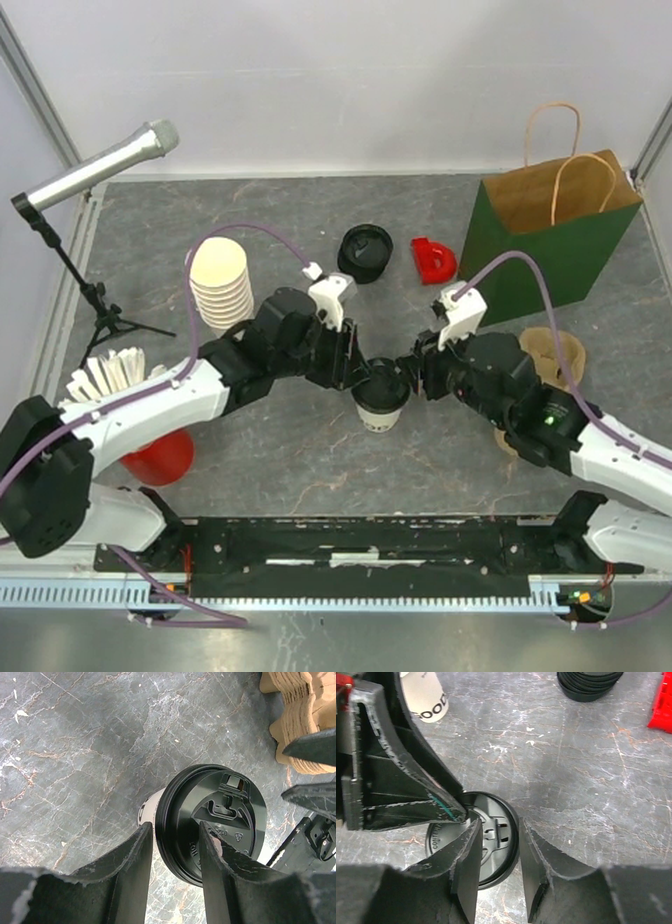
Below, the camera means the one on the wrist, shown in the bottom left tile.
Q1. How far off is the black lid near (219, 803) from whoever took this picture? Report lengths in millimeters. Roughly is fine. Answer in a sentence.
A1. The photo places the black lid near (219, 803) at a depth of 157 mm.

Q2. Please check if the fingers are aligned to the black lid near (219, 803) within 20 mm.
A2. nope

